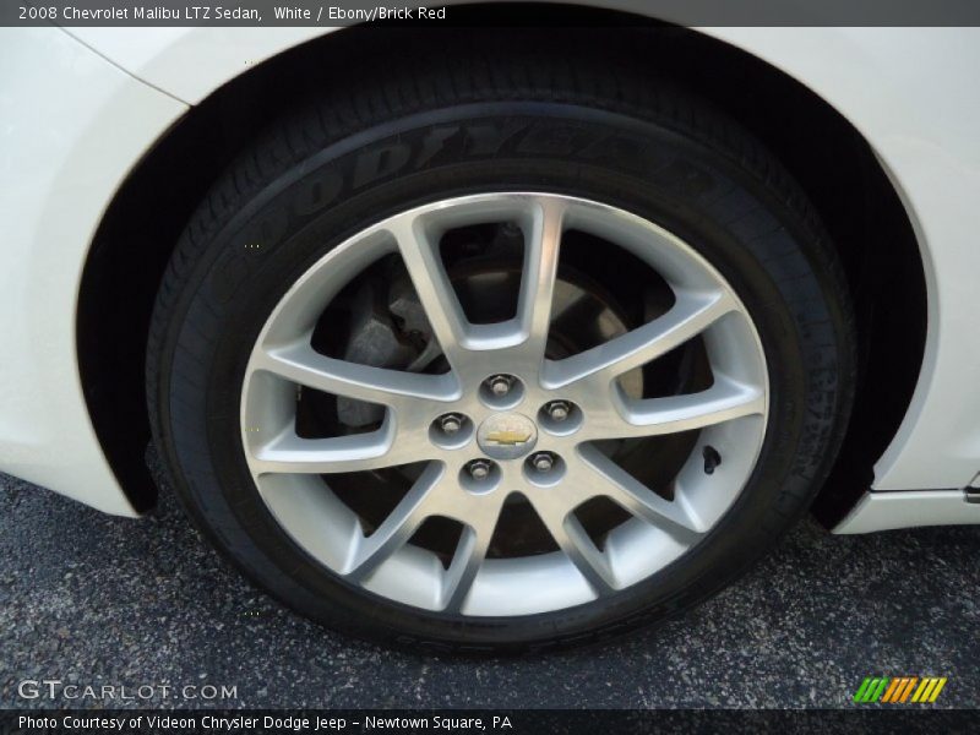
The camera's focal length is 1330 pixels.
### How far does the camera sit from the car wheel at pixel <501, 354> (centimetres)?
About 119.8 cm.

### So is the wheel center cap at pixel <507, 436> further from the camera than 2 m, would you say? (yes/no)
No.

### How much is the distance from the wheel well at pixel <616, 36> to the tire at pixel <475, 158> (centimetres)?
About 16.9 cm.

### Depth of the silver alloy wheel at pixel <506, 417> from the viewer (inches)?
About 48.7 in.

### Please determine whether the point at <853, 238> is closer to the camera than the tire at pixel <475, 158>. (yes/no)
No.

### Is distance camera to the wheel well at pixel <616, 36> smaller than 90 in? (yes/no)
Yes.

